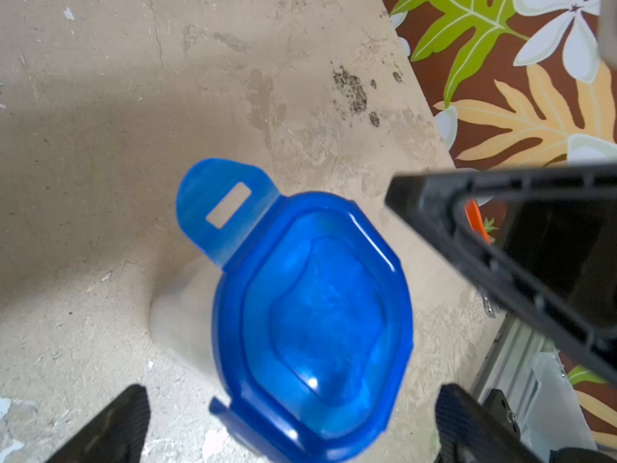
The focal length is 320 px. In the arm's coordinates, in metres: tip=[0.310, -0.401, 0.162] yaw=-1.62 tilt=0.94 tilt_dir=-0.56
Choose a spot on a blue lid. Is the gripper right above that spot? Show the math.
Blue lid: at (314, 316)
Where the gripper would land: (294, 402)
Gap right in the image ~ 0.007 m
Gap up in the image ~ 0.024 m
Image right, in the arm's axes = (cos(yaw), sin(yaw)) = (cos(-1.62), sin(-1.62)) = (-0.049, -0.999)
Image up, in the arm's axes = (-sin(yaw), cos(yaw)) = (0.999, -0.049)
Move = gap right * image right + gap up * image up = 0.007 * (-0.049, -0.999) + 0.024 * (0.999, -0.049) = (0.024, -0.008) m
New position = tip + move = (0.310, -0.401) + (0.024, -0.008) = (0.334, -0.409) m
Distance to move = sqrt(0.024**2 + (-0.008)**2) = 0.025 m
Lined up (within 0.02 m)? 0.025 >= 0.02, so no
